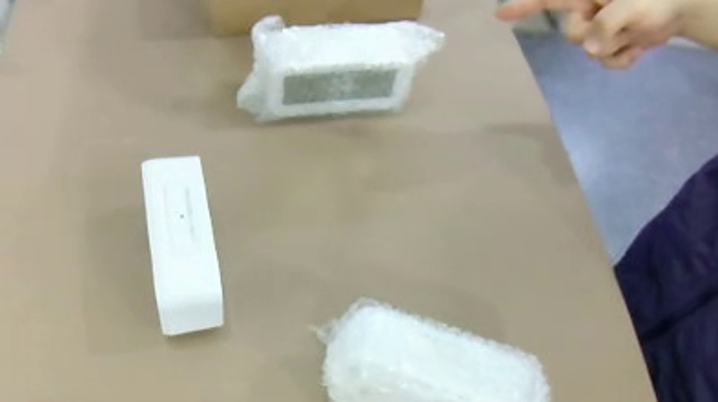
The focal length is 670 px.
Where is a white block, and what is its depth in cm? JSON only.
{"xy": [184, 264], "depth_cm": 46.8}
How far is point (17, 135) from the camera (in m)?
0.605
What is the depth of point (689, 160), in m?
1.930
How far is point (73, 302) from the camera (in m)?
0.522
